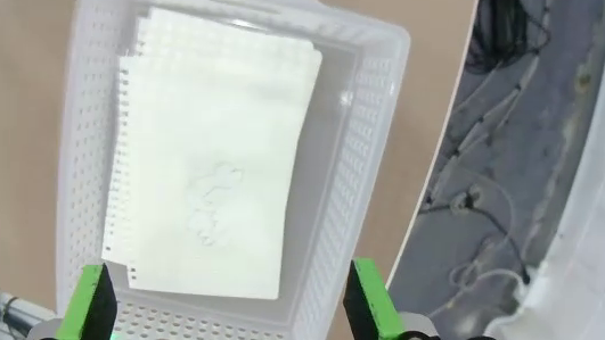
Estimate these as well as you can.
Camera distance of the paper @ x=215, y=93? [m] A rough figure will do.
0.32 m.
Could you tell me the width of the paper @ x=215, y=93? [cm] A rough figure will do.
15 cm.
